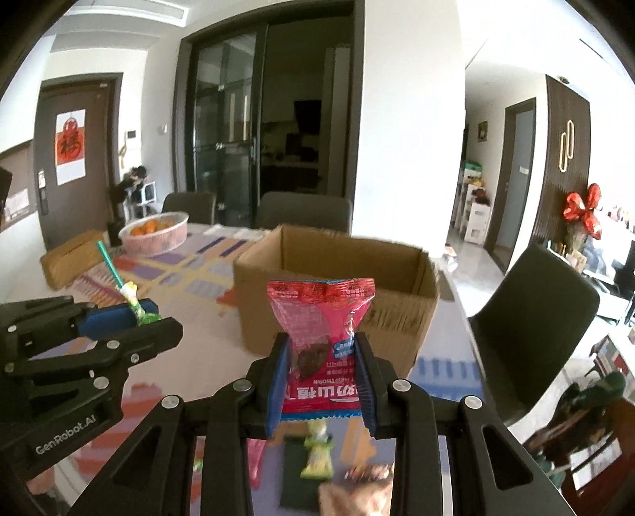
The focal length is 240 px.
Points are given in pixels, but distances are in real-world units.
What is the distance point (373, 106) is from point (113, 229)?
1.41 m

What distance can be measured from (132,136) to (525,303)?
2958mm

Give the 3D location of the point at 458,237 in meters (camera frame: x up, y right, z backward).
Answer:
(0.550, 2.085, -3.274)

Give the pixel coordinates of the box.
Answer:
(397, 324)

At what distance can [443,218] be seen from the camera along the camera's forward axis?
1314 mm

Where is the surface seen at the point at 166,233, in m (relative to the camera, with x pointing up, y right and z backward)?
(0.117, -0.454, -0.612)

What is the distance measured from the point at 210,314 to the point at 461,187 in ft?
13.44

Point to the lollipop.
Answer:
(137, 308)

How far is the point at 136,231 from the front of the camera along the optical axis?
63.3cm

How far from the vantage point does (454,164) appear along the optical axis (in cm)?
114.9

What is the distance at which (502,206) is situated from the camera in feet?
8.62

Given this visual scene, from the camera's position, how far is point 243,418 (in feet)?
0.21

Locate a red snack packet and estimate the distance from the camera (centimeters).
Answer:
(322, 318), 11.2 centimeters

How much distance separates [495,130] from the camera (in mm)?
2434

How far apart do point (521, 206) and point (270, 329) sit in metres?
3.43

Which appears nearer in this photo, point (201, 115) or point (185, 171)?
point (201, 115)

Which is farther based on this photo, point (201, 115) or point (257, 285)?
point (201, 115)

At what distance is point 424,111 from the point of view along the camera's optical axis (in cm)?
106.0

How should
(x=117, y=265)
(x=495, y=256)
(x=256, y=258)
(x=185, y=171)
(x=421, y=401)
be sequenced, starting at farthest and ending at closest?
(x=495, y=256) → (x=185, y=171) → (x=117, y=265) → (x=256, y=258) → (x=421, y=401)

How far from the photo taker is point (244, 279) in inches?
10.76
